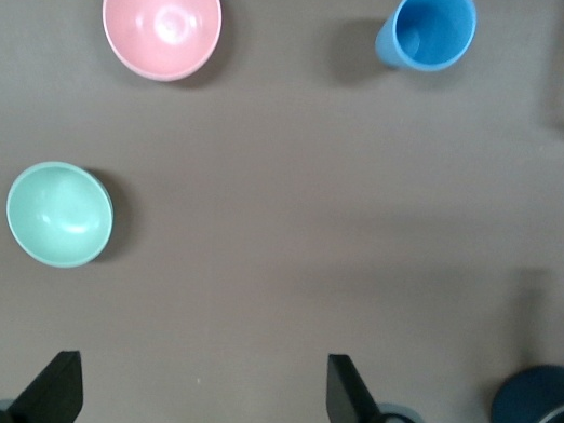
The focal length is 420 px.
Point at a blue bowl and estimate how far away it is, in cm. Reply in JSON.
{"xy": [58, 206], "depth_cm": 57.1}
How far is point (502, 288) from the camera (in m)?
0.584
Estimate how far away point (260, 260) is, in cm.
58.7
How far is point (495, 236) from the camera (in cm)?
56.8
